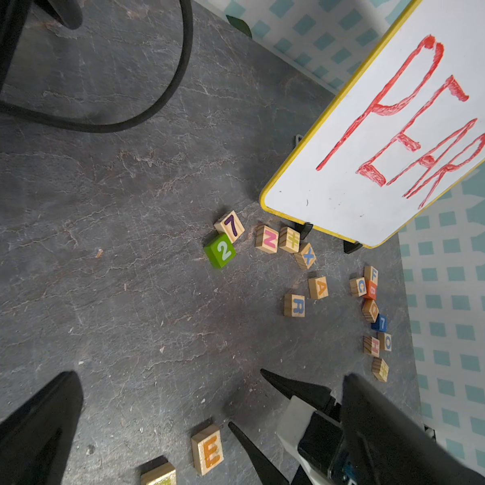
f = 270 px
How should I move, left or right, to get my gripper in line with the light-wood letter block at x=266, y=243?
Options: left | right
right

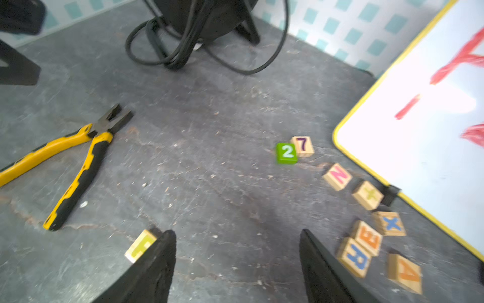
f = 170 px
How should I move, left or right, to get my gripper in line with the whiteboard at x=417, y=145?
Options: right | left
right

